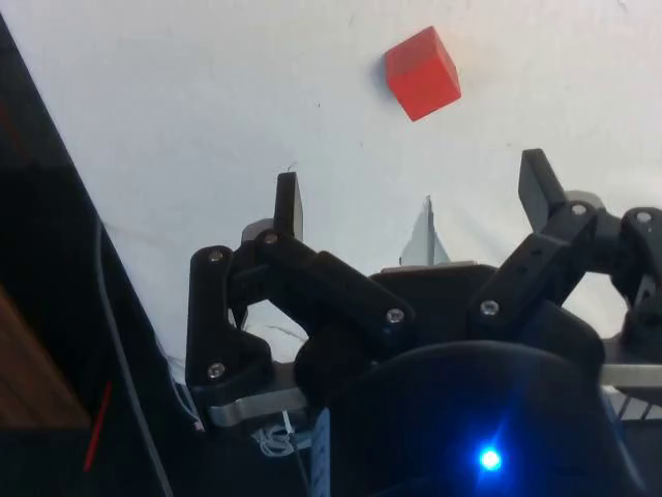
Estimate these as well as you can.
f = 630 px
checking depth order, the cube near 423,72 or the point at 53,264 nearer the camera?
Going with the cube near 423,72.
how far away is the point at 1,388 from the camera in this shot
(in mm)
It's about 1089 mm away.
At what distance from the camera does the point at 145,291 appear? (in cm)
82.7 cm, roughly.
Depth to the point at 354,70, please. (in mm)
578 mm or so.
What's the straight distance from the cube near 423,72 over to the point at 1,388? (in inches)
~36.9 in
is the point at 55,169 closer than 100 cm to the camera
No
